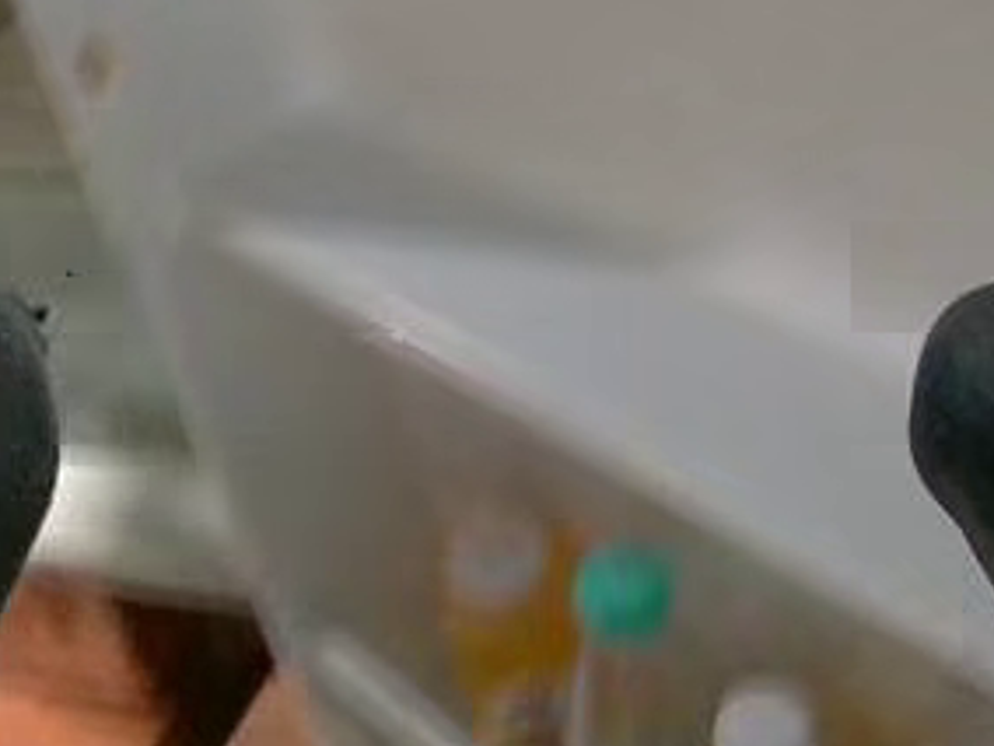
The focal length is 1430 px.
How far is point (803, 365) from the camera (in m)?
0.35
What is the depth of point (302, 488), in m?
0.56
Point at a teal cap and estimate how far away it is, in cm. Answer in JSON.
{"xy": [624, 590], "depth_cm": 44.3}
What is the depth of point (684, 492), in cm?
32.9
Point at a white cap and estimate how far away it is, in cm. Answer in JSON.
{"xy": [764, 730], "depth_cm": 41.2}
